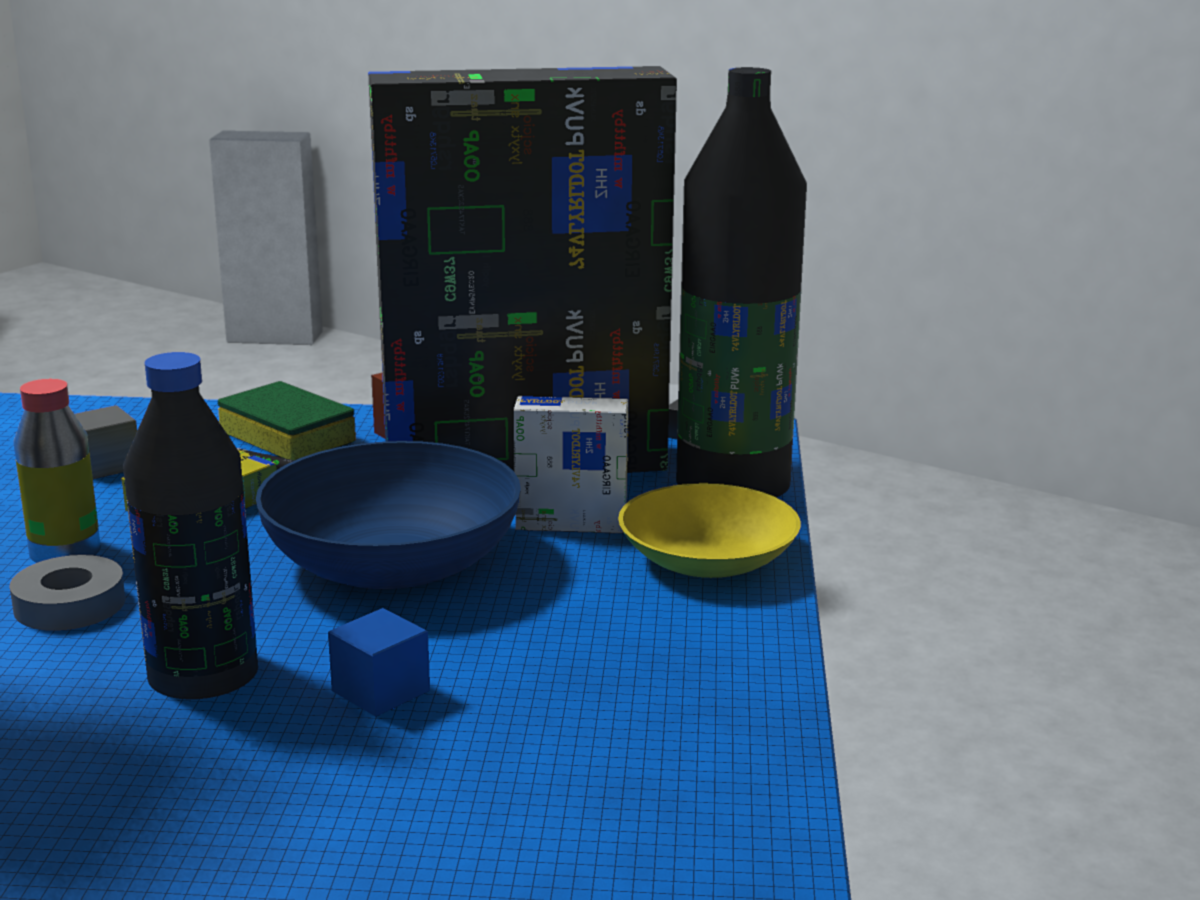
How far does the box seen at (571, 463) sit from the block seen at (108, 438)? Use millimetres. Answer in JSON.
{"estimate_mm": 370}
Range to the block seen at (108, 438)? Use millimetres. Answer in JSON.
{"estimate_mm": 1222}
what is distance of the box seen at (571, 463) to the camera
Use millimetres. Answer in JSON.
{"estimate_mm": 1122}
